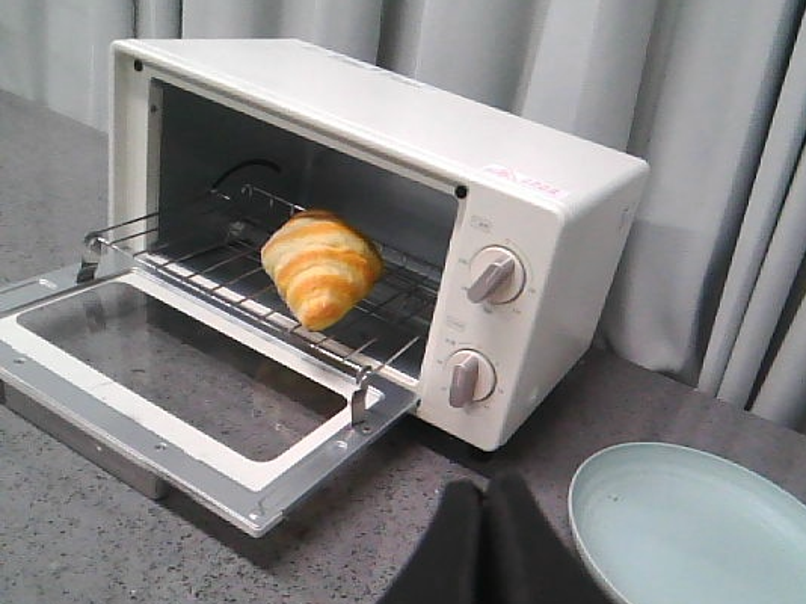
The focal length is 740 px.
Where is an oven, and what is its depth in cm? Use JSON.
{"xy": [159, 354], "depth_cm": 55.5}
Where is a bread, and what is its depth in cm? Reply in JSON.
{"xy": [320, 263], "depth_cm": 51.3}
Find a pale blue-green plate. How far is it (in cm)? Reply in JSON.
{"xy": [710, 554], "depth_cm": 50.3}
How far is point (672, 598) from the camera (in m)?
0.46
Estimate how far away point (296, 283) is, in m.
0.51
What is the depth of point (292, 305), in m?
0.51
